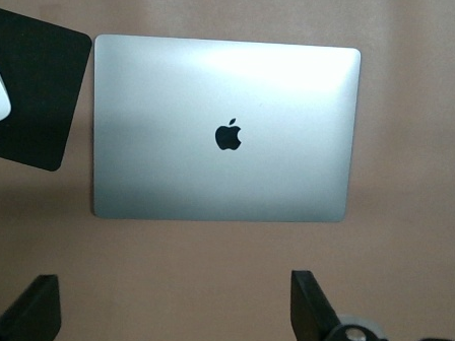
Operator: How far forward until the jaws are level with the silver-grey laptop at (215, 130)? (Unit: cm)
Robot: about 29.5 centimeters
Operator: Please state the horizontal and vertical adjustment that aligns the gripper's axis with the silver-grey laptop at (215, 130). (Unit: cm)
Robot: 2.5 centimeters right; 3.9 centimeters up
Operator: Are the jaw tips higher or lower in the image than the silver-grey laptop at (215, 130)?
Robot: lower
